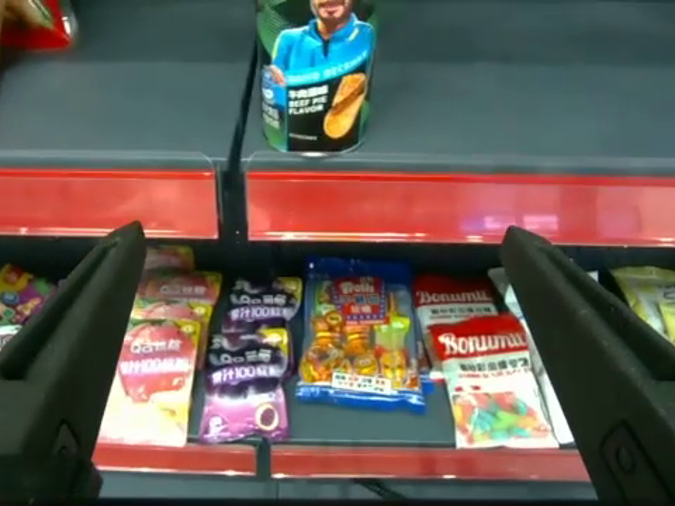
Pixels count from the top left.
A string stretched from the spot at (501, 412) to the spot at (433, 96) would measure 16.9 inches.
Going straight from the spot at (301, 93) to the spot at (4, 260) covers 28.2 inches.
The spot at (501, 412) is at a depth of 23.4 inches.
